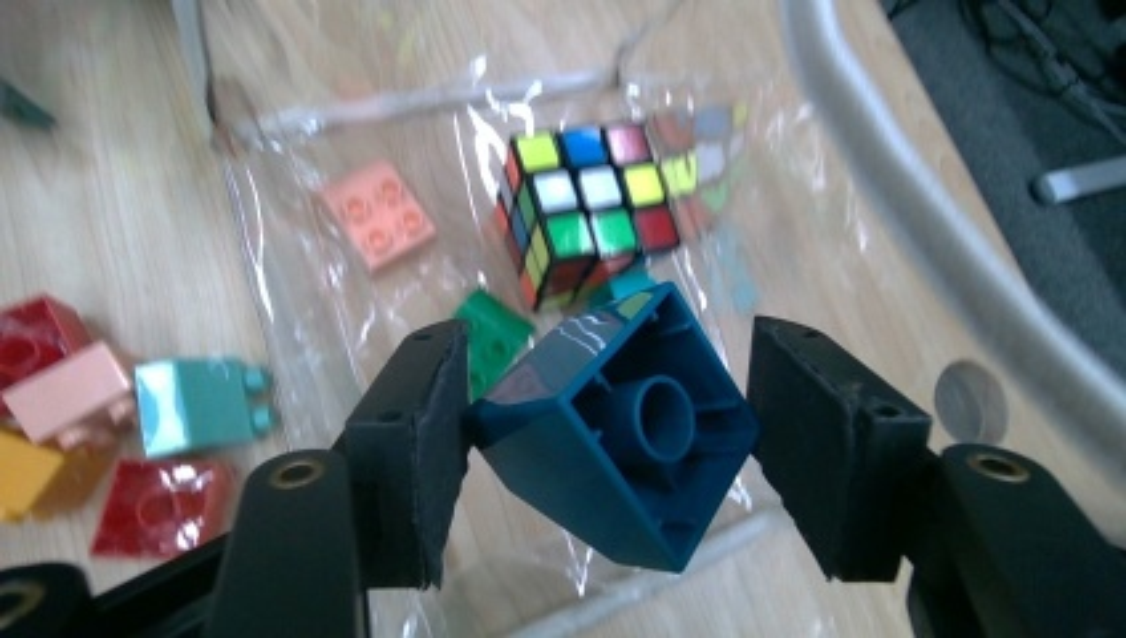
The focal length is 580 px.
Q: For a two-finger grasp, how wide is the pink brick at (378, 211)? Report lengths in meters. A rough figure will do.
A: Roughly 0.03 m.
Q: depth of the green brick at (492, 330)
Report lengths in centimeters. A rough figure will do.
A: I'd estimate 24 cm.
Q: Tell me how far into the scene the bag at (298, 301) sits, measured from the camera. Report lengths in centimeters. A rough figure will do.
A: I'd say 24 cm.
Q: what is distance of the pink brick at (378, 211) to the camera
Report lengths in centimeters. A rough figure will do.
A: The camera is 24 cm from the pink brick at (378, 211).
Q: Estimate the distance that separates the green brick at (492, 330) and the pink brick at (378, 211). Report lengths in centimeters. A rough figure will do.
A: Somewhere around 7 cm.
